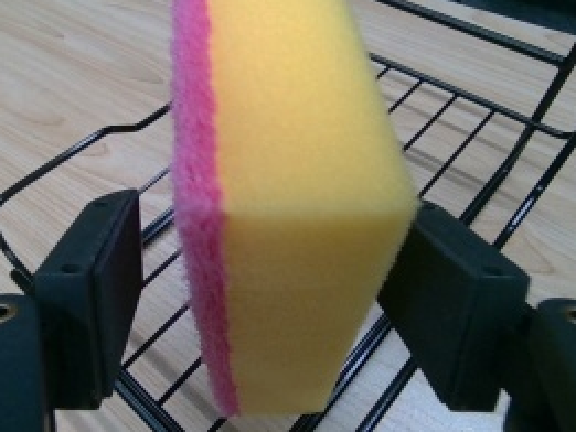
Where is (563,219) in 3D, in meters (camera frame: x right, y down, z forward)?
(0.122, 0.001, 0.234)

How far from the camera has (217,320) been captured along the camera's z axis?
0.08 m

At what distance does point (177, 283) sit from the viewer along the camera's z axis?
21.0cm

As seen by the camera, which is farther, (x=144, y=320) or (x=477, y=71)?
(x=477, y=71)

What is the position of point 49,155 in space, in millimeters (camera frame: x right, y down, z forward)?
(-135, -34, 255)

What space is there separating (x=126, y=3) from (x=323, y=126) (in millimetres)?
352

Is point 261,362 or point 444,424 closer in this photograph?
point 261,362

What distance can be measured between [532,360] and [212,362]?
5.3cm

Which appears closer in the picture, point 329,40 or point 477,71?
point 329,40

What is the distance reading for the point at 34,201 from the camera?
9.25 inches

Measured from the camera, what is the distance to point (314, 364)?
9.6 cm

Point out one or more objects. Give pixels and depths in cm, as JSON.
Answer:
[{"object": "sponge", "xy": [294, 168], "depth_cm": 5.8}]

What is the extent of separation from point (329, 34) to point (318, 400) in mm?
84

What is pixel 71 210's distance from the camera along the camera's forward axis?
0.23m

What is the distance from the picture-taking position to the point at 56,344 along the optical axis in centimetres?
7.1

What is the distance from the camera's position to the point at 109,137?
26.3 cm

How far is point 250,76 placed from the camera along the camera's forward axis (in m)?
0.07

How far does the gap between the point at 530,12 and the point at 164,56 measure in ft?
5.05
